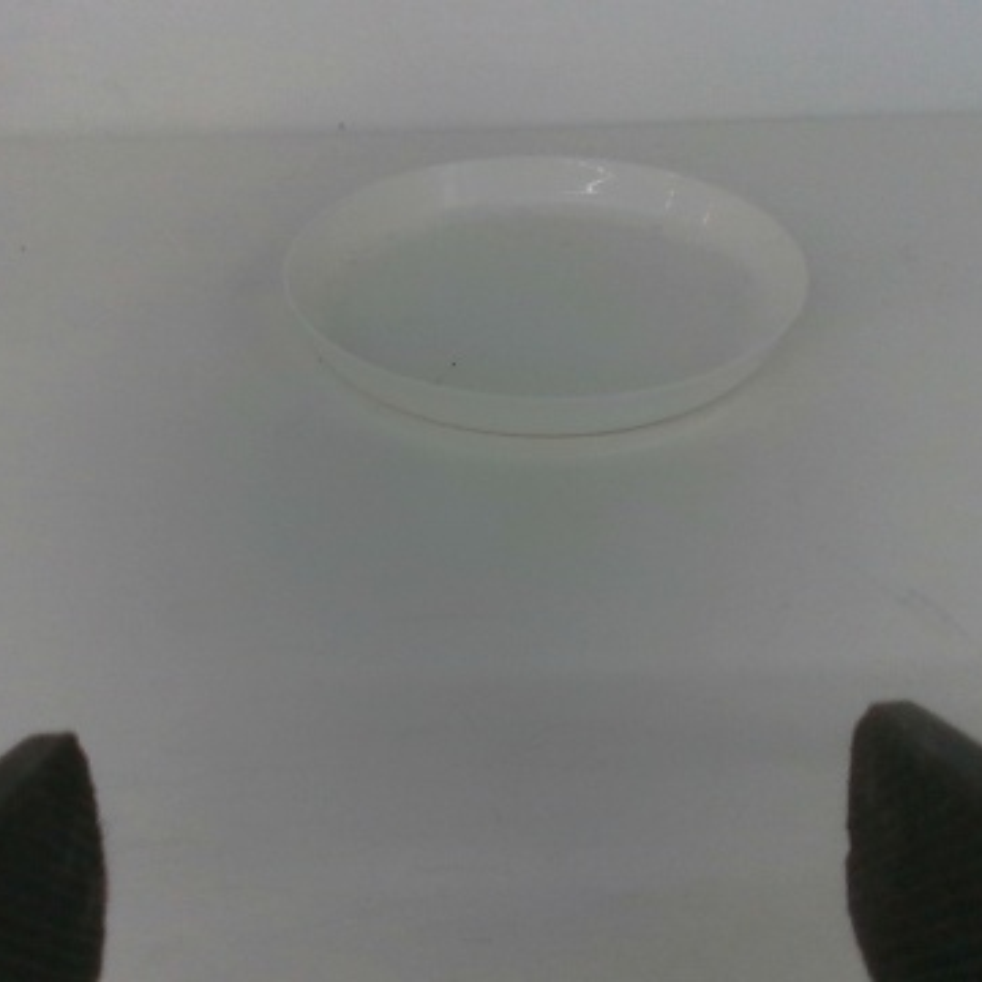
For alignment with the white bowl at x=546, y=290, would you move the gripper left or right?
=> right
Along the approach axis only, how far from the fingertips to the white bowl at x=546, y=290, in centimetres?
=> approximately 35.9 centimetres
